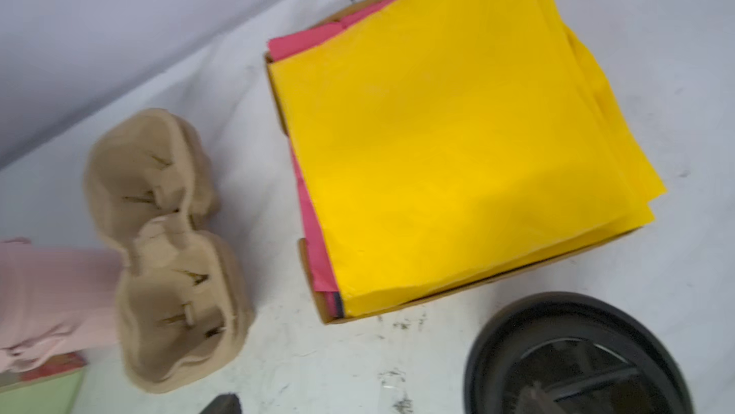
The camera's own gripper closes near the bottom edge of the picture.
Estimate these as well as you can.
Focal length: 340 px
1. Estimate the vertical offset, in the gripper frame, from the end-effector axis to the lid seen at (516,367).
down: 0.030 meters
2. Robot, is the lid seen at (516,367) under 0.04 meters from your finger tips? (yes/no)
no
